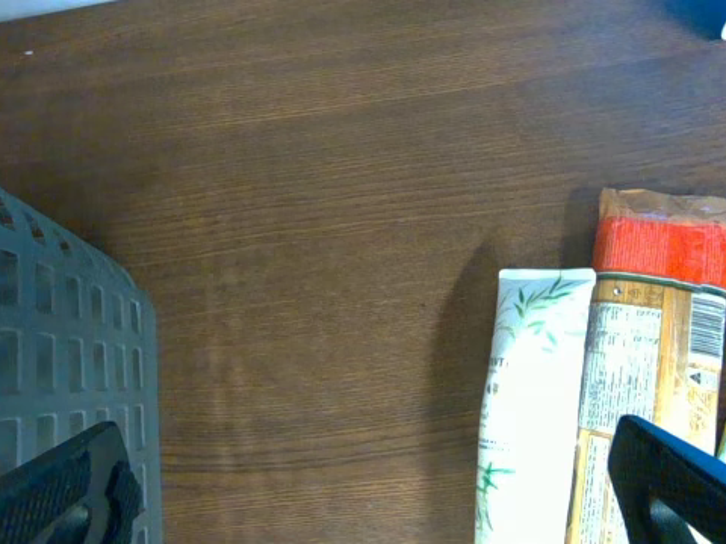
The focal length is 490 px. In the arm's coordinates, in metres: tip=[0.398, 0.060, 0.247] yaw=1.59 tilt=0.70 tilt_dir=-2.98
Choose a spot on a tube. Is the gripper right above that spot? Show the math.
Tube: at (530, 405)
Spot straight below the gripper: (413, 407)
Gap right in the picture ≈ 0.072 m
Gap up in the picture ≈ 0.003 m
Picture right, in the arm's axes = (cos(yaw), sin(yaw)) = (cos(1.59), sin(1.59)) = (-0.019, 1.000)
Picture up, in the arm's axes = (-sin(yaw), cos(yaw)) = (-1.000, -0.019)
Move = gap right × picture right + gap up × picture up = 0.072 × (-0.019, 1.000) + 0.003 × (-1.000, -0.019) = (-0.004, 0.072) m
New position = tip + move = (0.398, 0.060) + (-0.004, 0.072) = (0.394, 0.132) m
Distance to move = √((-0.004)² + 0.072²) = 0.072 m
Lined up (within 0.02 m)? 0.072 ≥ 0.02, so no
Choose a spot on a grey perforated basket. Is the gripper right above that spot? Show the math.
Grey perforated basket: at (23, 352)
Spot straight below the gripper: (413, 407)
Gap right in the picture ≈ -0.165 m
Gap up in the picture ≈ 0.026 m
Picture right, in the arm's axes = (cos(yaw), sin(yaw)) = (cos(1.59), sin(1.59)) = (-0.019, 1.000)
Picture up, in the arm's axes = (-sin(yaw), cos(yaw)) = (-1.000, -0.019)
Move = gap right × picture right + gap up × picture up = -0.165 × (-0.019, 1.000) + 0.026 × (-1.000, -0.019) = (-0.023, -0.165) m
New position = tip + move = (0.398, 0.060) + (-0.023, -0.165) = (0.375, -0.105) m
Distance to move = √((-0.023)² + (-0.165)²) = 0.167 m
Lined up (within 0.02 m)? 0.167 ≥ 0.02, so no
